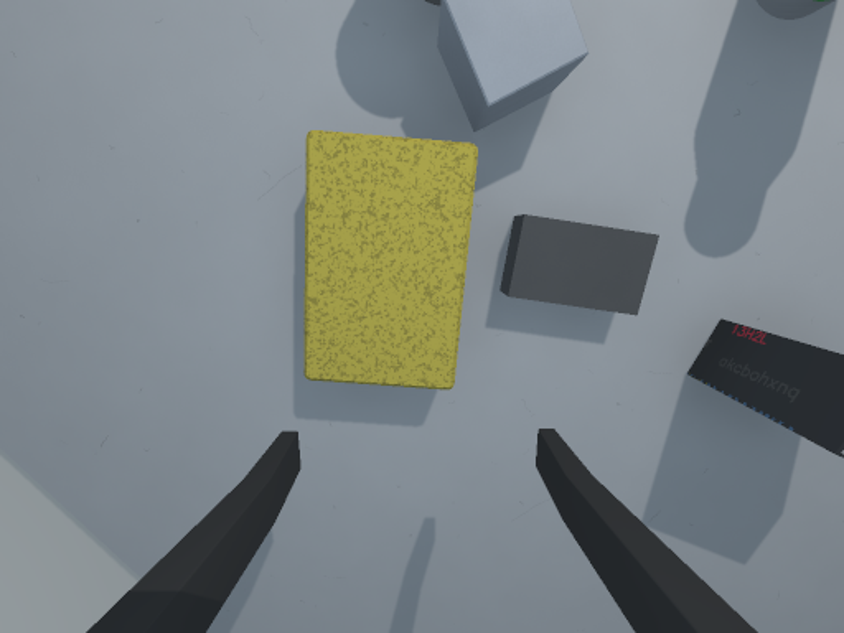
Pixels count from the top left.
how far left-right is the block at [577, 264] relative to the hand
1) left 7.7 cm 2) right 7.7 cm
2) right 7.7 cm
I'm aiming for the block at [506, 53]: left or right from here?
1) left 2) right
2) right
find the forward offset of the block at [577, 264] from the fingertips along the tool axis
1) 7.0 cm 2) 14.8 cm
1) 7.0 cm
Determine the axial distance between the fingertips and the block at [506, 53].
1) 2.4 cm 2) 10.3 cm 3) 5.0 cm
3) 5.0 cm
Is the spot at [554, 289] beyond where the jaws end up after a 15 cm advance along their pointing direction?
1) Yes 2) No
2) No
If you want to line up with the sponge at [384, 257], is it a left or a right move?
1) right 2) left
2) left
